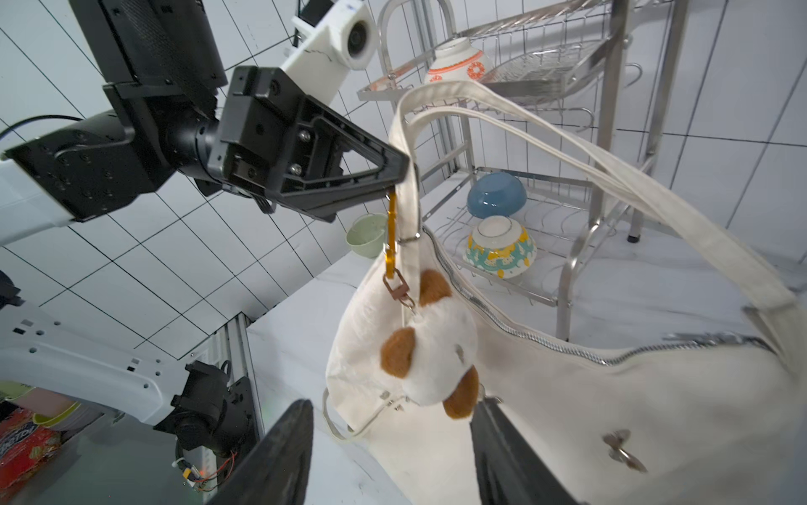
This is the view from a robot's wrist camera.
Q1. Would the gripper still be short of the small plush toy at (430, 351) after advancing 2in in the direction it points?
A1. yep

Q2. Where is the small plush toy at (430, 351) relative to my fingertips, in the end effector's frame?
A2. right by 0.022m, down by 0.040m, forward by 0.067m

